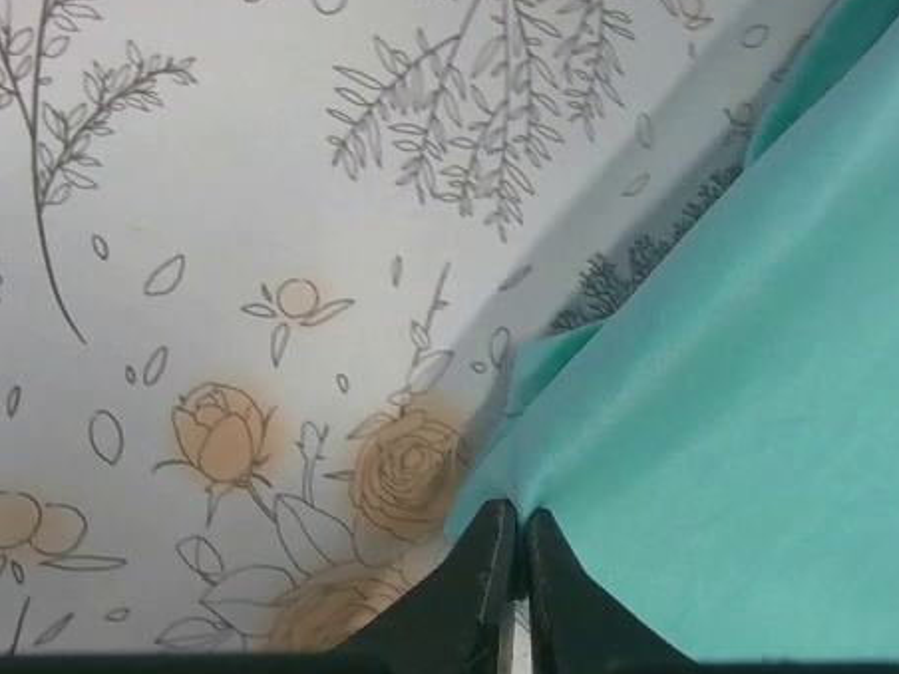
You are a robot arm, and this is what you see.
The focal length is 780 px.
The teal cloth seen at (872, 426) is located 121 mm from the end effector's fingertips.
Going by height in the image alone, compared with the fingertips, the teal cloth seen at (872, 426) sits higher.
